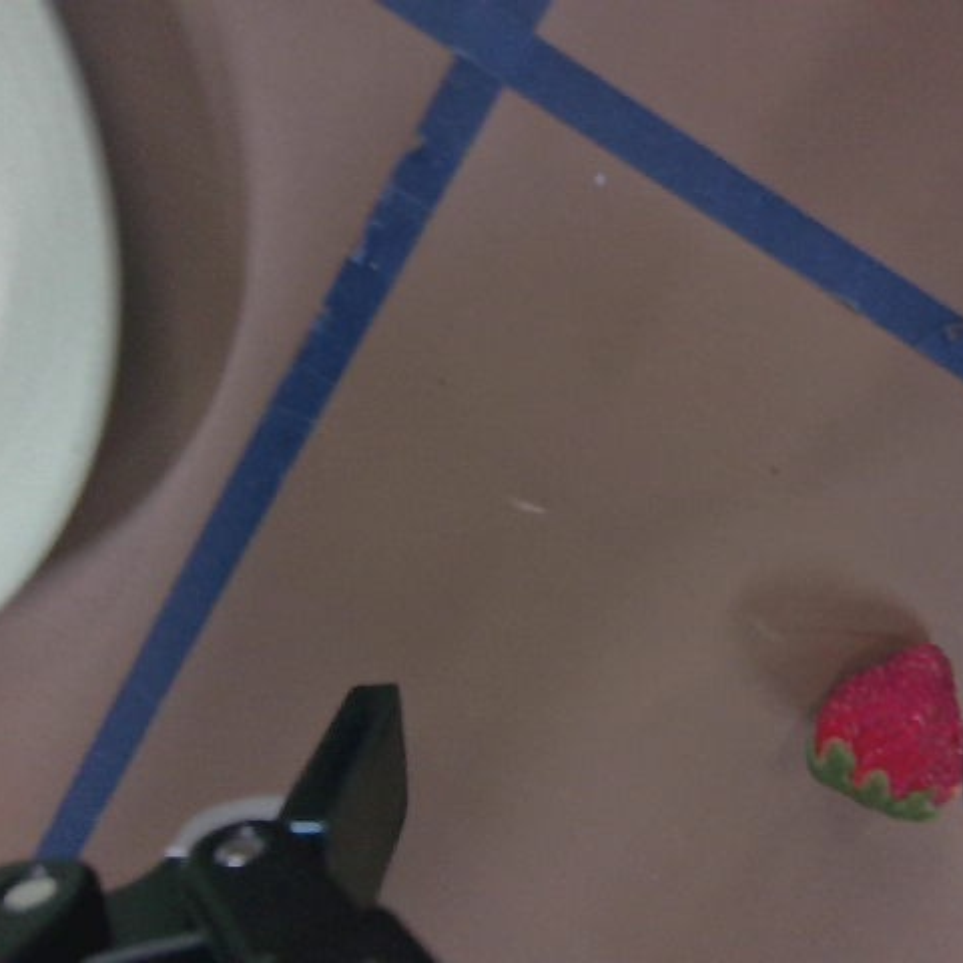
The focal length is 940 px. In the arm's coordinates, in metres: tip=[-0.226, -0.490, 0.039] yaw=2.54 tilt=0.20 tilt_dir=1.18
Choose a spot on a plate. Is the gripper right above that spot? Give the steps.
Plate: at (17, 402)
Spot straight below the gripper: (662, 578)
Error right in the picture ≈ -0.121 m
Error up in the picture ≈ 0.046 m
Picture right, in the arm's axes = (cos(yaw), sin(yaw)) = (cos(2.54), sin(2.54)) = (-0.824, 0.566)
Picture up, in the arm's axes = (-sin(yaw), cos(yaw)) = (-0.566, -0.824)
Move = error right · picture right + error up · picture up = -0.121 · (-0.824, 0.566) + 0.046 · (-0.566, -0.824) = (0.074, -0.106) m
Goal = tip + move = (-0.226, -0.490) + (0.074, -0.106) = (-0.152, -0.596) m
Distance to move = √(0.074² + (-0.106)²) = 0.129 m
Lined up (within 0.02 m)? 0.129 ≥ 0.02, so no
